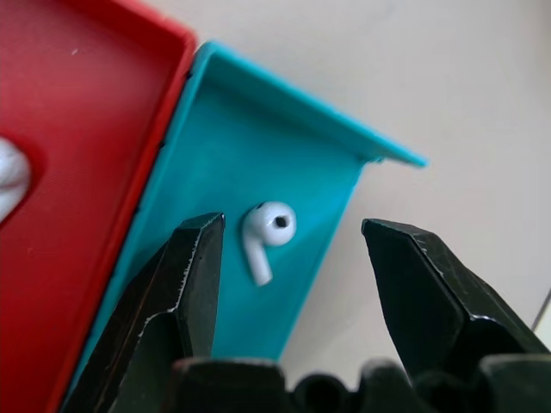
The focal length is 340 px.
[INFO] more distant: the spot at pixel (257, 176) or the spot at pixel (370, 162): spot at pixel (370, 162)
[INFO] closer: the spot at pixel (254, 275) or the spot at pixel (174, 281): spot at pixel (174, 281)
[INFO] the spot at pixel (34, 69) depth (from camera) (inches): 3.3
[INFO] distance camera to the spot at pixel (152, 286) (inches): 2.6
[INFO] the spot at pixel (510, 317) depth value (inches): 2.4
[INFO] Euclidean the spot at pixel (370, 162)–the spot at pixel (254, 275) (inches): 2.6
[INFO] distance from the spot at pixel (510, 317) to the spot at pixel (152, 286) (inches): 2.6
